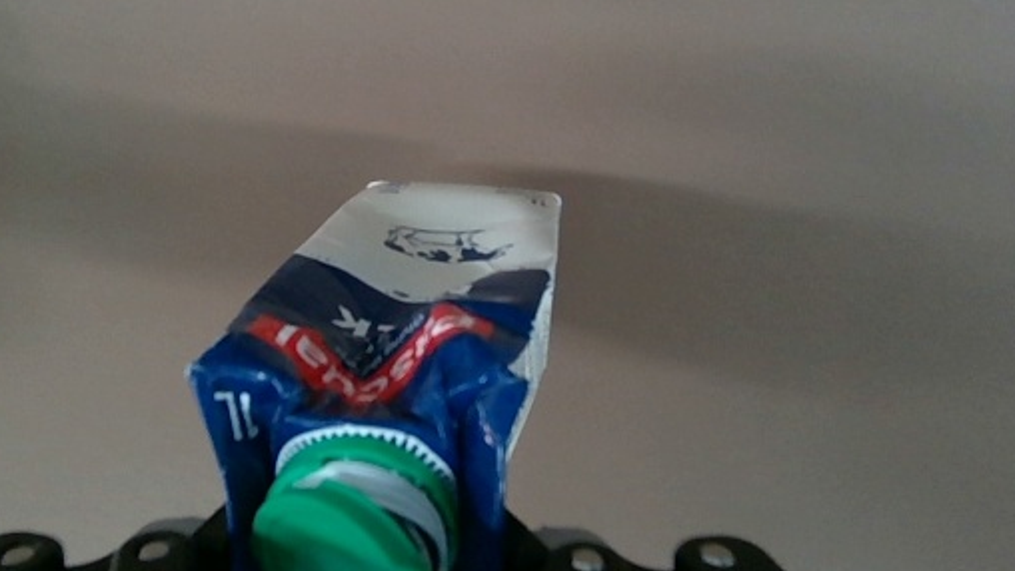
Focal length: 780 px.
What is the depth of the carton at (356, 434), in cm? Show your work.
Actual size ≈ 4.9 cm
Edges: (204, 422), (512, 448)
Apparent size = √((512 − 204)² + (448 − 422)²) = 309 px
Distance from the camera = focal length × actual size / apparent size = 780 × 4.9 / 309 = 12.4 cm
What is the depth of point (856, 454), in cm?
42.6
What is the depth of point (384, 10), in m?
0.376
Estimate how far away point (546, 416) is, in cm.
44.6
